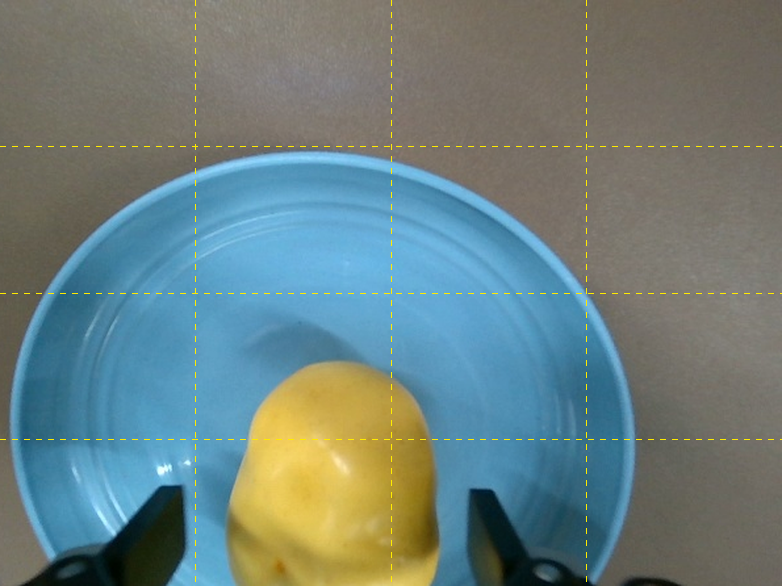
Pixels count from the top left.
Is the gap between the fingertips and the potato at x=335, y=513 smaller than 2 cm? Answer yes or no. no
